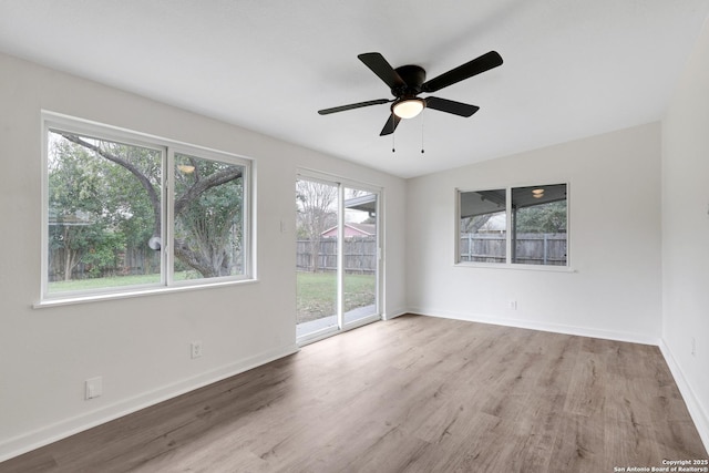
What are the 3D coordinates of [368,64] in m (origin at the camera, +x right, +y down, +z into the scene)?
(0.08, -0.94, 1.90)

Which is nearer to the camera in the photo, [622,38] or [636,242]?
[622,38]

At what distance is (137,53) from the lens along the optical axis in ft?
6.71

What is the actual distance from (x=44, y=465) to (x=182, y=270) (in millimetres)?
1421

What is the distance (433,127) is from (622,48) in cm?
162

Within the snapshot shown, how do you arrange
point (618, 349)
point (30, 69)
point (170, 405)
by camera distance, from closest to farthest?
1. point (30, 69)
2. point (170, 405)
3. point (618, 349)

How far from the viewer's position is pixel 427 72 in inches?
99.6

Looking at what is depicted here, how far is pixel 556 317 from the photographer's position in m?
4.59

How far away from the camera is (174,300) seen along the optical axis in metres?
2.76

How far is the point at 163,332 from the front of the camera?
8.78 feet

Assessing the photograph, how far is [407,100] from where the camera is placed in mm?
2279

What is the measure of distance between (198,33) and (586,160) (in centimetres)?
453

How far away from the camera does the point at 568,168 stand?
14.9 feet

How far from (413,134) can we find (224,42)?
231cm

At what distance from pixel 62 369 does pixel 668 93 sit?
5.32m

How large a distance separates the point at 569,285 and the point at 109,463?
16.1ft

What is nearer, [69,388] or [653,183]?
[69,388]

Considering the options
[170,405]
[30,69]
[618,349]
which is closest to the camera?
[30,69]

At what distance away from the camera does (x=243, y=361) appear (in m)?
3.25

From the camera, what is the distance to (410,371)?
10.6ft

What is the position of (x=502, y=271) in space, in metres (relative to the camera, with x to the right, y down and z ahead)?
(2.12, 0.51, 5.00)

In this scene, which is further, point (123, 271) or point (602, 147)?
point (602, 147)

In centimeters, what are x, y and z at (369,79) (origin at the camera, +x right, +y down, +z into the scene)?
(11, -114, 254)
